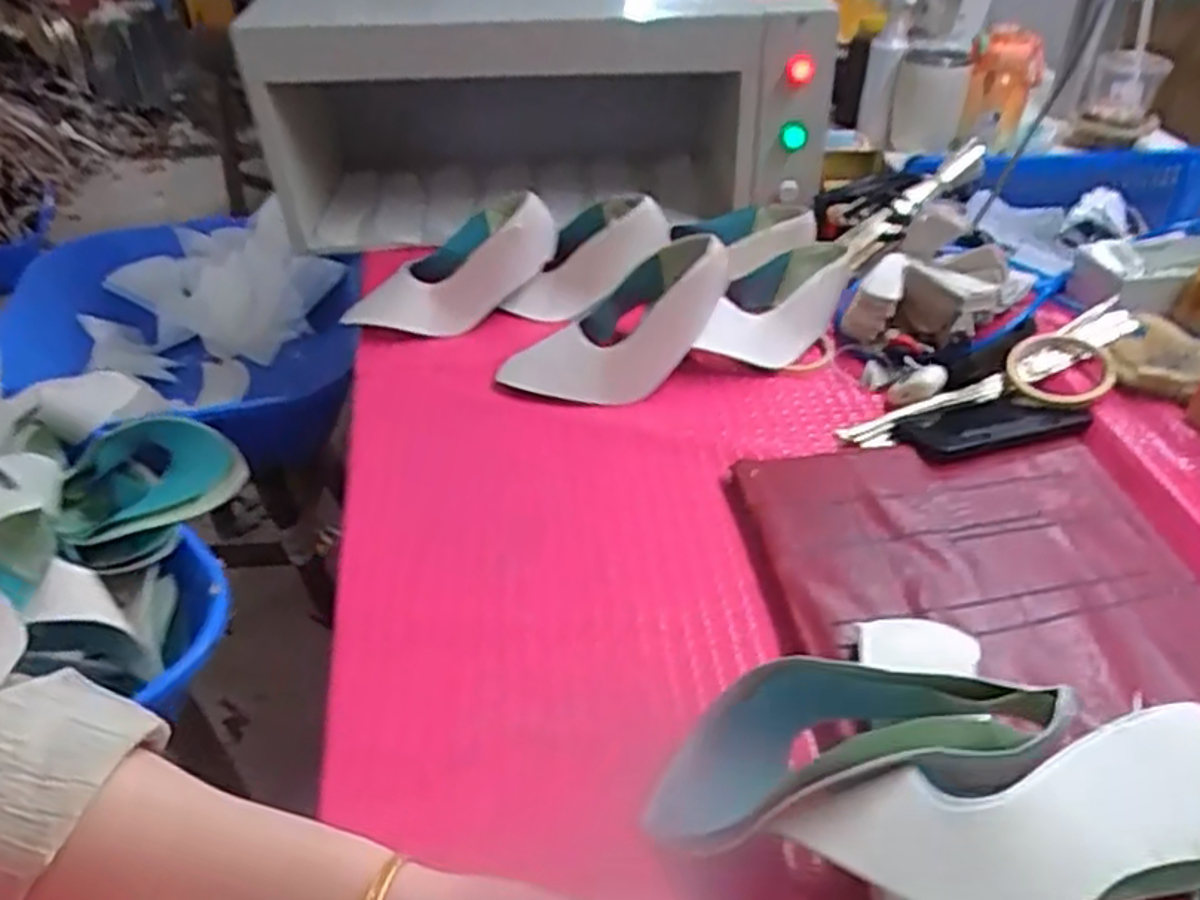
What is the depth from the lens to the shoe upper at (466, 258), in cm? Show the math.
Edge pixels: (353, 325), (536, 194)
Physical size parallel to the image plane: about 25.0 cm
Size in pixels = sqrt((536 - 353)^2 + (325 - 194)^2) = 225 px
Focal length: about 910 px
Depth = focal length * physical size / size in pixels = 910 * 25.0 / 225 = 101.1 cm
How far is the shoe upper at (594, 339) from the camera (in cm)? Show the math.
Edge pixels: (506, 388), (717, 237)
Physical size parallel to the image plane: about 25.4 cm
Size in pixels = sqrt((717 - 506)^2 + (388 - 237)^2) = 259 px
Depth = focal length * physical size / size in pixels = 910 * 25.4 / 259 = 89.2 cm
